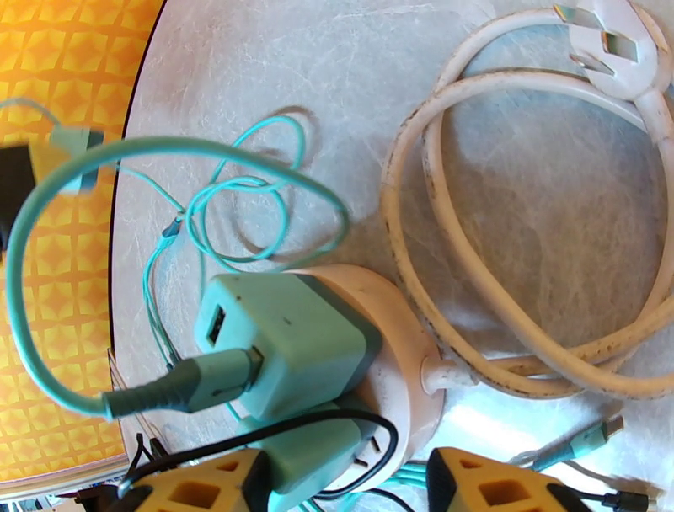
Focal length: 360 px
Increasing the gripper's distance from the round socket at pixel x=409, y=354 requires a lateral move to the left.
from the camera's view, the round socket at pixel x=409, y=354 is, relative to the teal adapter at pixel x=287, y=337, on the right.
